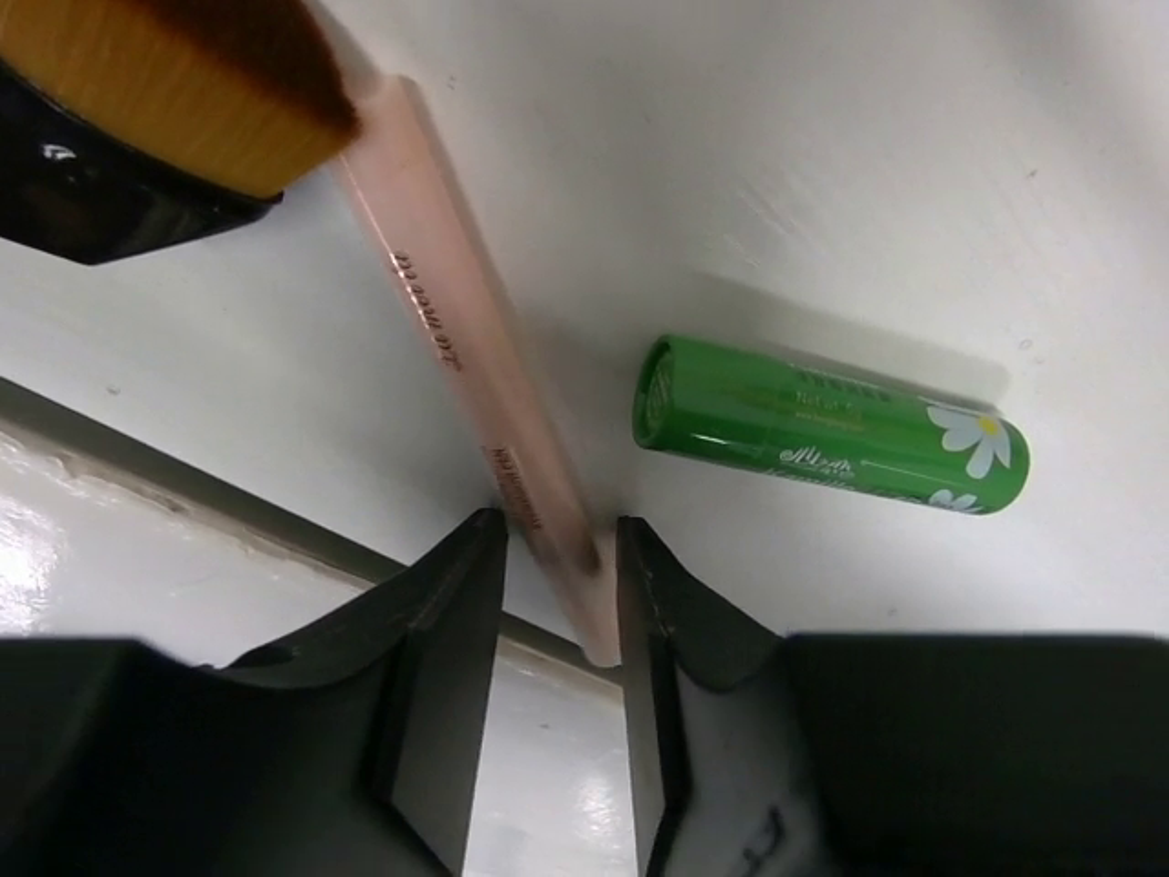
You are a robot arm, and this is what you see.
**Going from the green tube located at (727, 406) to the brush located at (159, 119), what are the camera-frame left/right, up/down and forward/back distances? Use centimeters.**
Left by 6.5 centimeters, then up by 2.7 centimeters, then back by 3.8 centimeters.

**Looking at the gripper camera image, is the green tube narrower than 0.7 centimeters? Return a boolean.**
False

